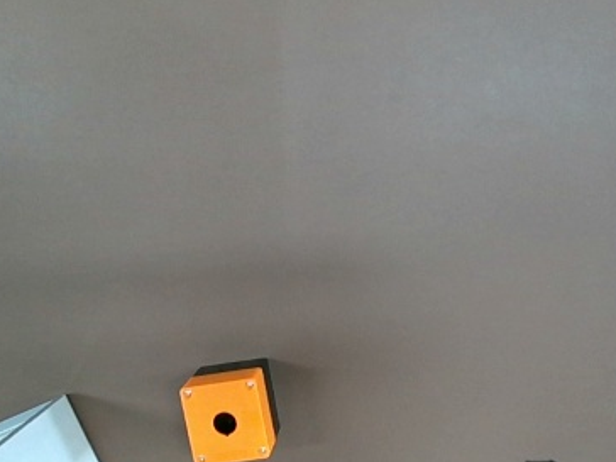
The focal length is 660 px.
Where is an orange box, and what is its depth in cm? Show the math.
Pixel: (229, 407)
Edges: (184, 421), (274, 406)
Apparent span = sqrt((274 - 184)**2 + (421 - 406)**2) = 91 px
Physical span ~ 8.3 cm
Distance from the camera = focal length * physical span / apparent span = 660 * 8.3 / 91 = 60.2 cm
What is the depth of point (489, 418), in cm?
66.3
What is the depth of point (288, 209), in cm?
64.0
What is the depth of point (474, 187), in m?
0.632
